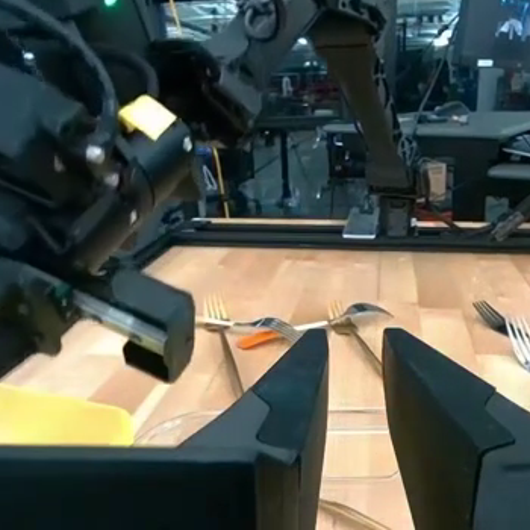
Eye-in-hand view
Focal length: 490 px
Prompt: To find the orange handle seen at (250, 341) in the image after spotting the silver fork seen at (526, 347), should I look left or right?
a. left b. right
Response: a.

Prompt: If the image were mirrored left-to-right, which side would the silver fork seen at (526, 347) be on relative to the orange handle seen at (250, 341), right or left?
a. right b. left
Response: b.

